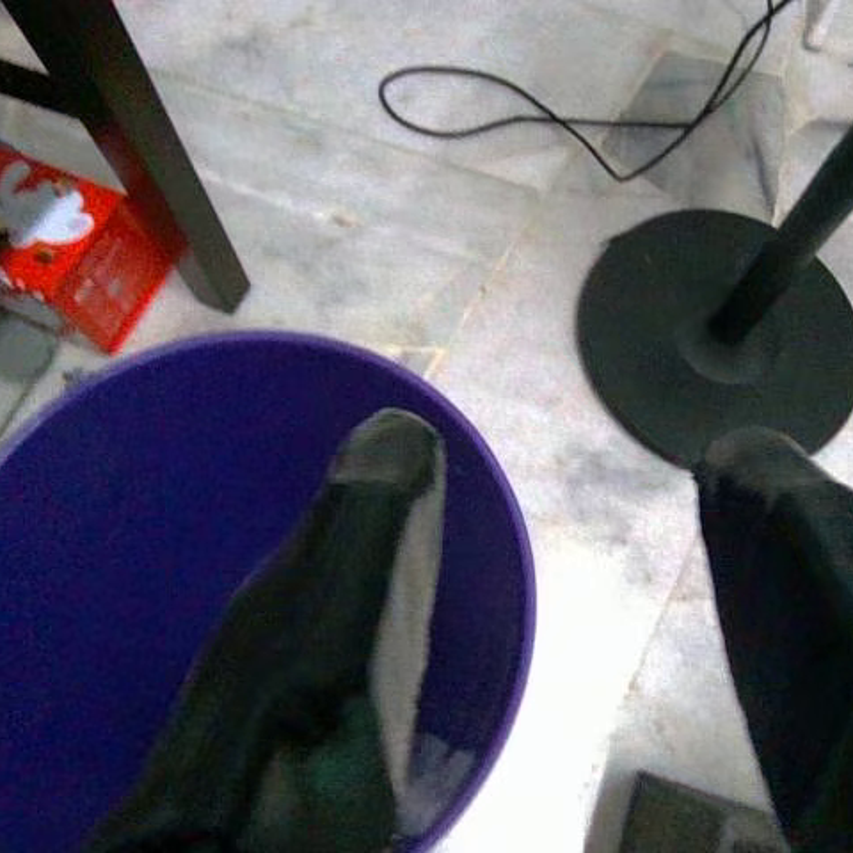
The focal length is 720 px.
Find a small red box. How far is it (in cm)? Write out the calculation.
Position in the image: (50, 244)
Endpoints: (20, 313), (82, 181)
Apparent span = sqrt((82 - 20)^2 + (313 - 181)^2) = 146 px
True span ≈ 12.5 cm
Distance from the camera = focal length * true span / apparent span = 720 * 12.5 / 146 = 61.6 cm
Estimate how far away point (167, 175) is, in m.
0.524
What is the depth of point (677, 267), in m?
0.739
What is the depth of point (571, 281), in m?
0.746
